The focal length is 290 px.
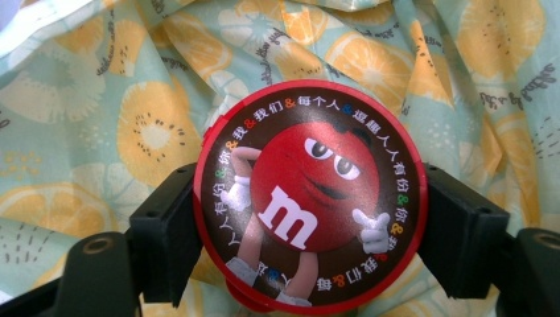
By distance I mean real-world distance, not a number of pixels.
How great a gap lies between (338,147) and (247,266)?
3.4 centimetres

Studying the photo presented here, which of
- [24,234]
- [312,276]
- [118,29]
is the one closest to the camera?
[312,276]

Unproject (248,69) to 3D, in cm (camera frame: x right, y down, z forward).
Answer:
(-1.5, -4.5, 14.6)

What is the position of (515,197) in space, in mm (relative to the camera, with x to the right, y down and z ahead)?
(106, 18, 128)

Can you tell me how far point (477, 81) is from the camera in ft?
0.436

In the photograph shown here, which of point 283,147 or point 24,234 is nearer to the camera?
point 283,147

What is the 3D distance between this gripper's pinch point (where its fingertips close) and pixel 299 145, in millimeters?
46

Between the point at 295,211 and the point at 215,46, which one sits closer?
the point at 295,211

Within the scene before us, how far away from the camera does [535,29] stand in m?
0.105

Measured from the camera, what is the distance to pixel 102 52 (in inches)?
5.04

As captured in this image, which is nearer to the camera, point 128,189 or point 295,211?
point 295,211

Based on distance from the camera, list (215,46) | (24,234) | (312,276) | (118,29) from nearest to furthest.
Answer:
(312,276)
(24,234)
(118,29)
(215,46)

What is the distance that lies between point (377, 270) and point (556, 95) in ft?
0.325

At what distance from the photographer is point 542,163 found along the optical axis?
0.111m

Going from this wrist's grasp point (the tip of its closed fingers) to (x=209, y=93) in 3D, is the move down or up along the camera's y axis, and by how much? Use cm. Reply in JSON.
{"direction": "up", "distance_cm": 4.0}

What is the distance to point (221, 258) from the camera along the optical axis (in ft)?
0.214

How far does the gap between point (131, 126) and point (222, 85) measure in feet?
0.154

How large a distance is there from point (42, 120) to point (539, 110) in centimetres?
19.9

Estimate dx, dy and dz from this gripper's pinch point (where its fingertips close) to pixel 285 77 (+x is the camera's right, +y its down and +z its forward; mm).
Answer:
(-6, -47, 32)

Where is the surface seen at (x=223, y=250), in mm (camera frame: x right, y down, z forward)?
(-13, 21, 65)

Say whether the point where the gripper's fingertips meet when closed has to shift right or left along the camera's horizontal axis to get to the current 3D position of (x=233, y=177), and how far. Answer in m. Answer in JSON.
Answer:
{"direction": "left", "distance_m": 0.020}

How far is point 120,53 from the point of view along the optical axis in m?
0.120

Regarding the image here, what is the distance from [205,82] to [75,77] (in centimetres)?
5.8

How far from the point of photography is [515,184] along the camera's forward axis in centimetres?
12.9

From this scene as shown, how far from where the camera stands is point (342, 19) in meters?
0.159

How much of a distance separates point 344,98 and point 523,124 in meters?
0.099

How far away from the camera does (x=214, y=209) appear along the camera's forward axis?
0.067m
